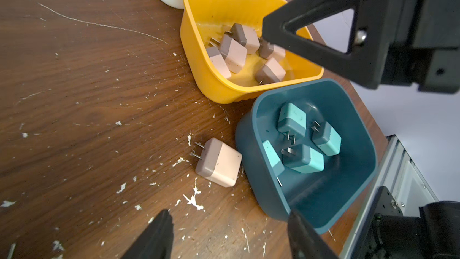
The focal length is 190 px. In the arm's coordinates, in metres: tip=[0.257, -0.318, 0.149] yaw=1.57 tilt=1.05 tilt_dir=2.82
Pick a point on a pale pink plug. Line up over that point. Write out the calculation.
Pale pink plug: at (219, 162)
Spot straight below the gripper: (168, 214)
Error right in the picture ≈ 0.044 m
Error up in the picture ≈ 0.050 m
Picture right, in the arm's axes = (cos(yaw), sin(yaw)) = (cos(1.57), sin(1.57)) = (0.001, 1.000)
Picture up, in the arm's axes = (-sin(yaw), cos(yaw)) = (-1.000, 0.001)
Move = error right × picture right + error up × picture up = 0.044 × (0.001, 1.000) + 0.050 × (-1.000, 0.001) = (-0.050, 0.044) m
Goal = tip + move = (0.257, -0.318) + (-0.050, 0.044) = (0.207, -0.274) m
Length of the move = √((-0.050)² + 0.044²) = 0.067 m
Lined up before moving (within 0.02 m)? 0.067 ≥ 0.02, so no
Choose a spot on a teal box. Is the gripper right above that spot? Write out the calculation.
Teal box: at (255, 157)
Spot straight below the gripper: (168, 214)
Error right in the picture ≈ 0.078 m
Error up in the picture ≈ 0.054 m
Picture right, in the arm's axes = (cos(yaw), sin(yaw)) = (cos(1.57), sin(1.57)) = (0.001, 1.000)
Picture up, in the arm's axes = (-sin(yaw), cos(yaw)) = (-1.000, 0.001)
Move = error right × picture right + error up × picture up = 0.078 × (0.001, 1.000) + 0.054 × (-1.000, 0.001) = (-0.054, 0.078) m
Goal = tip + move = (0.257, -0.318) + (-0.054, 0.078) = (0.203, -0.240) m
Length of the move = √((-0.054)² + 0.078²) = 0.095 m
Lined up (within 0.02 m)? 0.095 ≥ 0.02, so no
